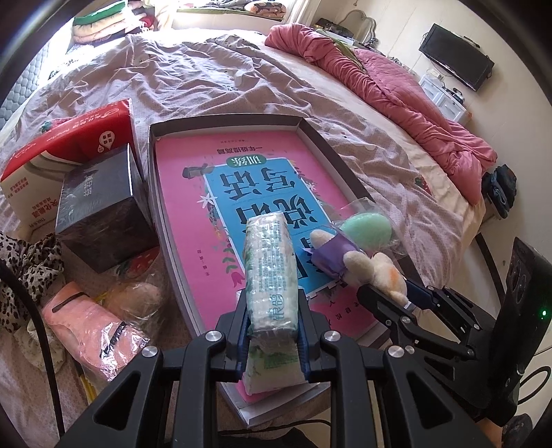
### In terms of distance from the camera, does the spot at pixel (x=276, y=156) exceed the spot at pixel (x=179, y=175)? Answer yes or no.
yes

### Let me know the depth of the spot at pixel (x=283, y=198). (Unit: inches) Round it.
The spot at pixel (x=283, y=198) sits about 9 in away.

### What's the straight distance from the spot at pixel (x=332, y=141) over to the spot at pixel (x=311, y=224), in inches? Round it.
Somewhere around 7 in.

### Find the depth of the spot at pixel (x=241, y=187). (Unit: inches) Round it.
The spot at pixel (x=241, y=187) sits about 9 in away.

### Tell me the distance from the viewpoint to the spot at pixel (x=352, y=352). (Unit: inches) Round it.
Around 3 in.

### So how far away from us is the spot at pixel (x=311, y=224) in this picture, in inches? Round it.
It's about 9 in away.

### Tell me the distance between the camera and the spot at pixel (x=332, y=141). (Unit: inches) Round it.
Approximately 13 in.

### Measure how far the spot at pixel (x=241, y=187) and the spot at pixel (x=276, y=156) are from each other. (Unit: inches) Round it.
approx 3 in

